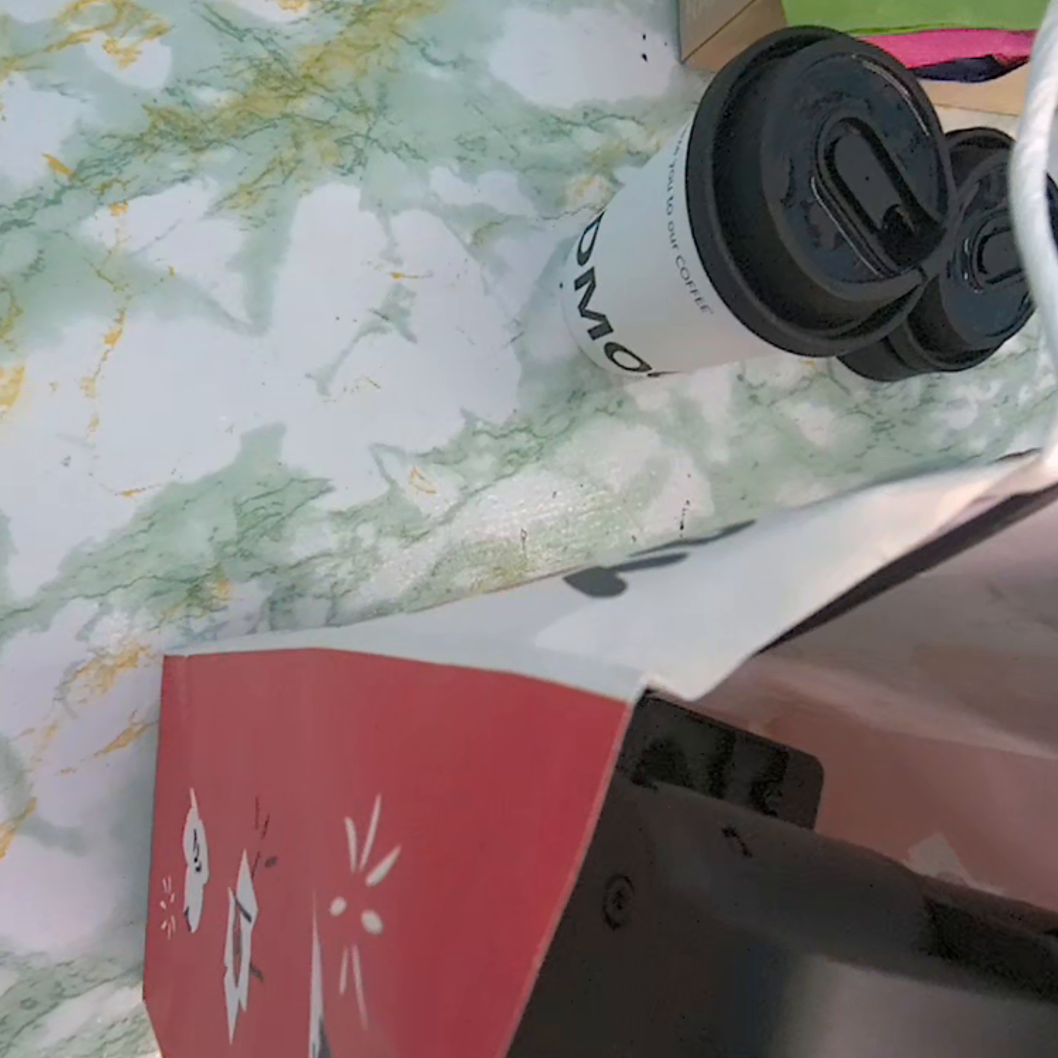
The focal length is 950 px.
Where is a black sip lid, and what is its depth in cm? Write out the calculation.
Pixel: (818, 199)
Endpoints: (698, 249), (939, 129)
Apparent size = sqrt((939 - 698)^2 + (249 - 129)^2) = 269 px
True size: about 8.2 cm
Depth = focal length * true size / apparent size = 950 * 8.2 / 269 = 29.0 cm
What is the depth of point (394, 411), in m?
0.354
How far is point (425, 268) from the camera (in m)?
0.357
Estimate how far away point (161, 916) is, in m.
0.266
